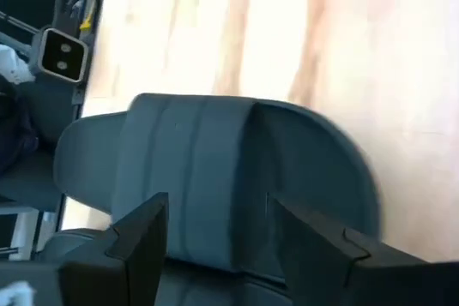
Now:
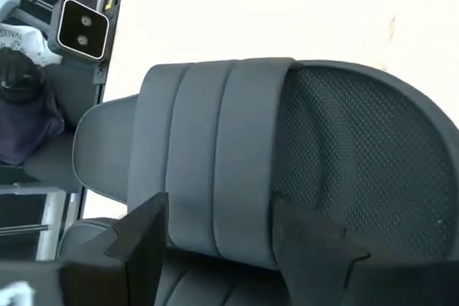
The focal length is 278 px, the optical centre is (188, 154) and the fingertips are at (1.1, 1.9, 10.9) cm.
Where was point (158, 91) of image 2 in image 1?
[144, 114]
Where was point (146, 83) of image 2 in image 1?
[133, 108]
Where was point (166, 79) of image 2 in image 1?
[151, 105]
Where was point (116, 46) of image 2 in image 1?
[94, 71]
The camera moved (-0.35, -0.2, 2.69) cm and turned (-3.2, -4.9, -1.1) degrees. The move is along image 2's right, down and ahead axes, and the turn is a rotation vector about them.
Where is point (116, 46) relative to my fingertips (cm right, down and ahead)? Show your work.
In image 1: (94, 71)
Lens distortion: small
With the camera's turn undone = (94, 71) rotated by (3.2, 4.9, 1.1) degrees = (120, 55)
Parallax in y = 55 - 46 = 9 px, too small to triangulate
Estimated depth: about 26.8 cm
Right of the camera: about -7.1 cm
Down from the camera: about -10.5 cm
From the fingertips = (right, down, depth) - fingertips = (-7.1, -10.5, 26.8) - (1.1, 1.9, 10.9) = (-8.2, -12.4, 15.9) cm
Would the fingertips close on that exact spot? no
